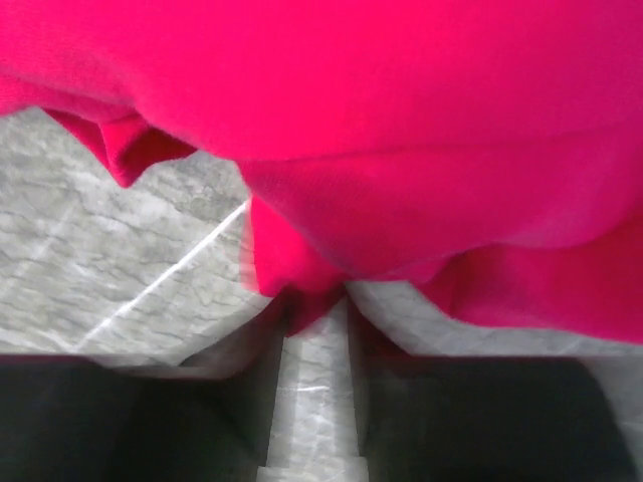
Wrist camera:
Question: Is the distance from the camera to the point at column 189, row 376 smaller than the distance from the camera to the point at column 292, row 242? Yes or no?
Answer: yes

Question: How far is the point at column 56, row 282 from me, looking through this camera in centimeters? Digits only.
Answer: 16.8

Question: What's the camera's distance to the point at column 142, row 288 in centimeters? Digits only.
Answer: 16.4

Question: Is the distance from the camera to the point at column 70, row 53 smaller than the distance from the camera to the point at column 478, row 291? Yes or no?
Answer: yes

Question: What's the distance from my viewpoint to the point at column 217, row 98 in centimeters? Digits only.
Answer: 6.2

